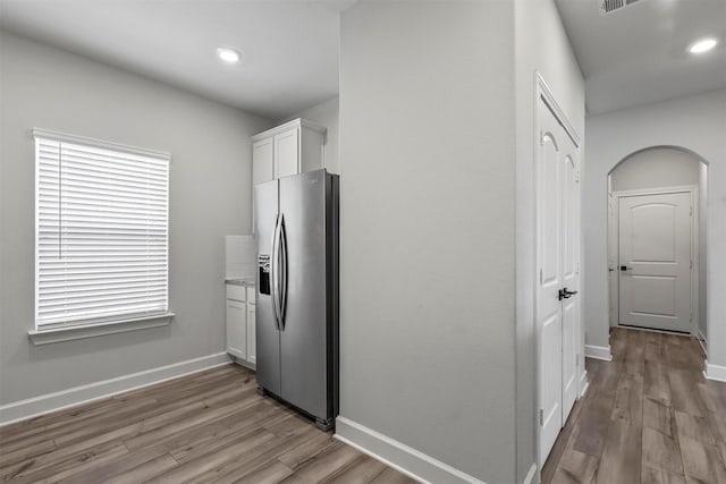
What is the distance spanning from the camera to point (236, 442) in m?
2.27

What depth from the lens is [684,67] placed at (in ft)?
9.93

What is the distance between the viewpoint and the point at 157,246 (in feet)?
11.0

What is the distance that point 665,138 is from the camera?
367cm

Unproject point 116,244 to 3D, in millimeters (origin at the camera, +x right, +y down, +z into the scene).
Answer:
(-2200, 20, 3088)

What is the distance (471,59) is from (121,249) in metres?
3.21

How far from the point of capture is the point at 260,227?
2.97 m

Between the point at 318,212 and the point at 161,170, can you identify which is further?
the point at 161,170

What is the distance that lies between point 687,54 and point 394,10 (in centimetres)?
261

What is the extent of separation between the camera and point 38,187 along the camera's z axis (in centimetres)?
267

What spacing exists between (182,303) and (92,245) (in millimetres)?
940

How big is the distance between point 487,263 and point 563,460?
4.62ft

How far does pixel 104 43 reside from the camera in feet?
8.91

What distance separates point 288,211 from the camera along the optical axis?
105 inches

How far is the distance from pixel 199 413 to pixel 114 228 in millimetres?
1767

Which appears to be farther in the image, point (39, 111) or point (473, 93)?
point (39, 111)

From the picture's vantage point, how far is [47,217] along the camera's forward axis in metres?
2.70

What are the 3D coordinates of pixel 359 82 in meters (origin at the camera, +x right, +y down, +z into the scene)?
(-0.03, -1.04, 2.25)

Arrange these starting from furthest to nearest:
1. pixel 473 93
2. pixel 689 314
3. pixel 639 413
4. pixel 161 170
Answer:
pixel 689 314, pixel 161 170, pixel 639 413, pixel 473 93

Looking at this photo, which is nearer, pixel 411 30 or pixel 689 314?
pixel 411 30

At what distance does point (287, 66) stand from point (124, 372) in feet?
10.2

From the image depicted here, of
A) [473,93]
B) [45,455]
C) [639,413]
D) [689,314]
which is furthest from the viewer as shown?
[689,314]

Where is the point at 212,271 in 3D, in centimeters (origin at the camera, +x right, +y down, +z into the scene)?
(-163, 32, 375)
